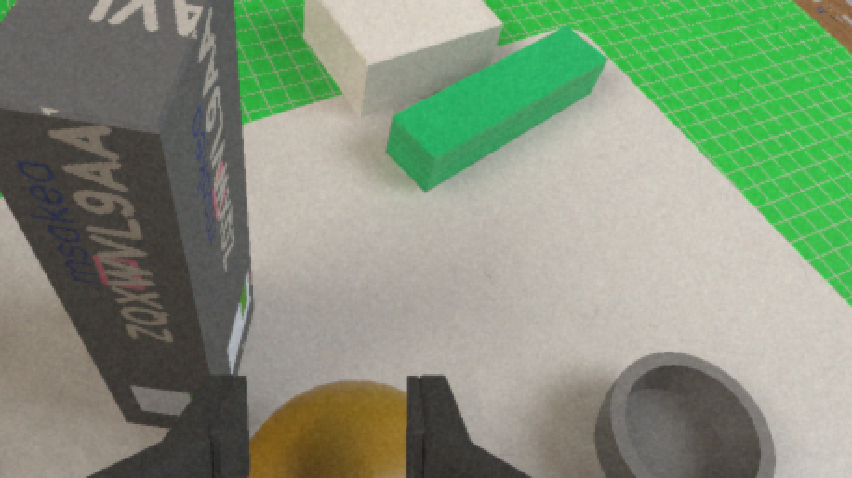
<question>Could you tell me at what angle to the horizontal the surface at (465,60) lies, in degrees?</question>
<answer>90</answer>
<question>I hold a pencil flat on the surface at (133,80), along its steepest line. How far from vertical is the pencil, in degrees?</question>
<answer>90</answer>
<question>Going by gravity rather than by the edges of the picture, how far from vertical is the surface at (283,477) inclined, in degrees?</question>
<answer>54</answer>
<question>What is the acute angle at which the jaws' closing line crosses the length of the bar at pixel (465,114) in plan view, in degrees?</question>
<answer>39</answer>
